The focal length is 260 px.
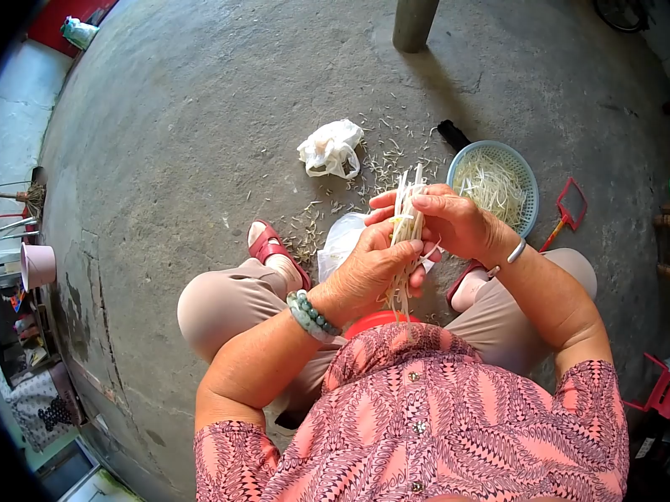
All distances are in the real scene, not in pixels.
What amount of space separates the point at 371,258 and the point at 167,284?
0.917 meters

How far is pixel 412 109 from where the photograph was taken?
2.194ft

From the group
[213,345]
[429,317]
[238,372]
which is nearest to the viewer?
[238,372]

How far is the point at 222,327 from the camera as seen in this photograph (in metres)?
0.282

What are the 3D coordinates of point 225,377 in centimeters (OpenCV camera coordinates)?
(-12.4, 14.0, 24.1)

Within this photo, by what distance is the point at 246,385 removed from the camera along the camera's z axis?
0.243 metres

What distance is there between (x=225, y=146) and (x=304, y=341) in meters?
0.751

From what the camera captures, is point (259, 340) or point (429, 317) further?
point (429, 317)

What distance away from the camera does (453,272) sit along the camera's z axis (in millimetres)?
687

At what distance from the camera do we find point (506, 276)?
0.843 feet

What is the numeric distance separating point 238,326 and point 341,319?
0.418 ft

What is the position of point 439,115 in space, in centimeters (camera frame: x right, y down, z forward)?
(31.0, -41.4, 65.8)

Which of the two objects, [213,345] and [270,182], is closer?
[213,345]

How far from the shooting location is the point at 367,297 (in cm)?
25.1

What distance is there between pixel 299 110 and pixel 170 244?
654mm

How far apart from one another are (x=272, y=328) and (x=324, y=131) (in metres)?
0.592

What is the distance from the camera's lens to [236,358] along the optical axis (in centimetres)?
25.2

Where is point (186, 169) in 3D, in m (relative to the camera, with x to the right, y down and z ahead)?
(-0.542, -0.287, 0.785)

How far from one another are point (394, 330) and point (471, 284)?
341mm

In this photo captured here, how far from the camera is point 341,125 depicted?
669 mm

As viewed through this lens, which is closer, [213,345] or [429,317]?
[213,345]

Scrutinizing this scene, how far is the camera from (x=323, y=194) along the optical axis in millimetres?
716

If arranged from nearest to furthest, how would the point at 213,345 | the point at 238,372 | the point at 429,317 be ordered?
the point at 238,372 → the point at 213,345 → the point at 429,317
